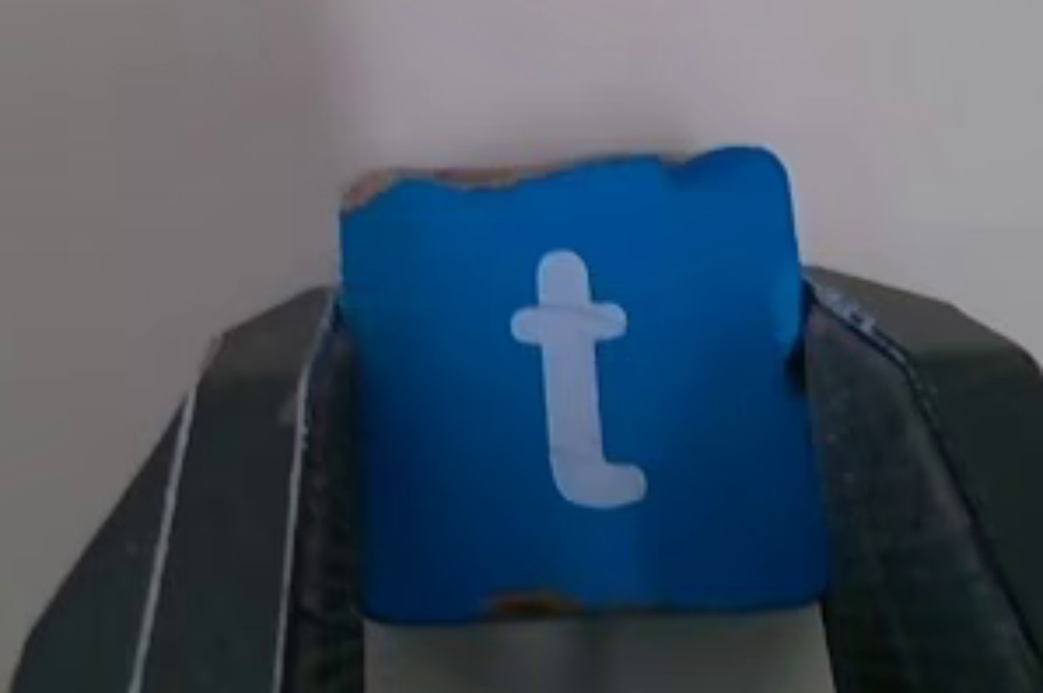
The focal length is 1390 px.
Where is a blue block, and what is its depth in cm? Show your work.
Location: (582, 407)
Edges: (565, 168), (597, 611)
Size in pixels = √((597 - 565)² + (611 - 168)²) = 444 px
True size ≈ 3.1 cm
Distance = focal length · true size / size in pixels = 1390 · 3.1 / 444 = 9.7 cm
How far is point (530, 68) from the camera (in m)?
0.105
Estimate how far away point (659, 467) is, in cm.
9.4
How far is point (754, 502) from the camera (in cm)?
9.3
